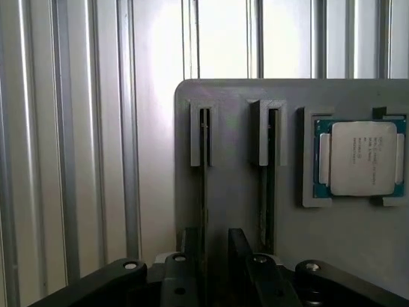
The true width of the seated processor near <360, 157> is 5 cm.
